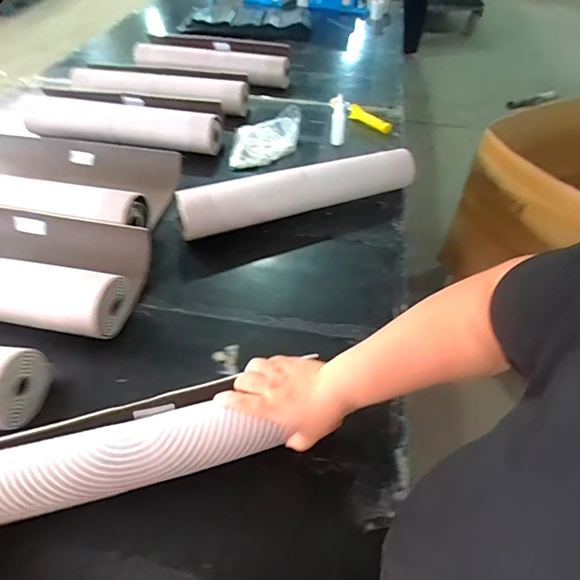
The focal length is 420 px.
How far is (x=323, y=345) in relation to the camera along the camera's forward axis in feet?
2.21

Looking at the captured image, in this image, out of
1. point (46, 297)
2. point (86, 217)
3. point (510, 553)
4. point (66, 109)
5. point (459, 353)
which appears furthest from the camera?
point (66, 109)

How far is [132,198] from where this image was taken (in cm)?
76.8

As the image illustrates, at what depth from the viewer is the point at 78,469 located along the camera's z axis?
46.2cm

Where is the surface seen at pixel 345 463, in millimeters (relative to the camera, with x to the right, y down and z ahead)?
(72, 225, 539)

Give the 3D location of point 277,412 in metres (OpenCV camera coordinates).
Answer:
(-0.014, 0.136, 0.463)

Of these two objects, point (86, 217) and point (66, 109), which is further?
point (66, 109)

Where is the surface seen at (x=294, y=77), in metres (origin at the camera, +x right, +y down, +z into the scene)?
(0.016, -0.822, 1.610)

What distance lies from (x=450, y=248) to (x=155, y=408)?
1641 millimetres

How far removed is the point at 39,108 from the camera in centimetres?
108.3

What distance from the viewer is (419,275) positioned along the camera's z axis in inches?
79.09

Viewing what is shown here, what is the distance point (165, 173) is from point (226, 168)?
0.501ft

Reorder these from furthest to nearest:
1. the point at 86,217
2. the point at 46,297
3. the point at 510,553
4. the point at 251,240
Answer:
the point at 251,240 > the point at 86,217 > the point at 46,297 > the point at 510,553

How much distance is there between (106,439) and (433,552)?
0.38 m

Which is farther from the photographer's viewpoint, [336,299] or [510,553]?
[336,299]

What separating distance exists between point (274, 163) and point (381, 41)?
1272mm

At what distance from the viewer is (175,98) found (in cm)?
112.4

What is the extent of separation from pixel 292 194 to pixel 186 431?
563mm

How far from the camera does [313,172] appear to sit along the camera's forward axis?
0.88 metres

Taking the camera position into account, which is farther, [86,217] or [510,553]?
[86,217]

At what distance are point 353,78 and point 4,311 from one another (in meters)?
1.46

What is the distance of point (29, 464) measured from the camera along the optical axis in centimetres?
45.1

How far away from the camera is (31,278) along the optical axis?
657 millimetres
